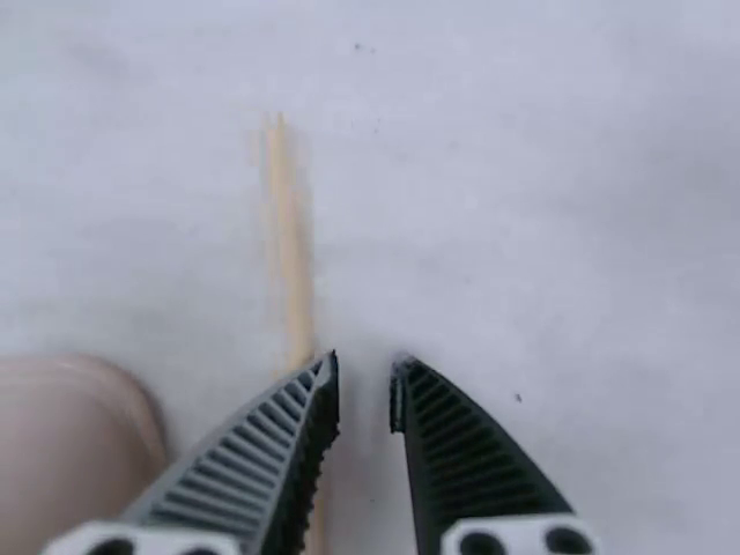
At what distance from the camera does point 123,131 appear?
4.8in
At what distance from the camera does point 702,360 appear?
5.5in
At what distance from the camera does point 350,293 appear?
5.4in
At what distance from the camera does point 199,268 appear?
5.4in
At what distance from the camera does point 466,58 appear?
4.5in
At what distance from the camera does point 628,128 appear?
4.6in
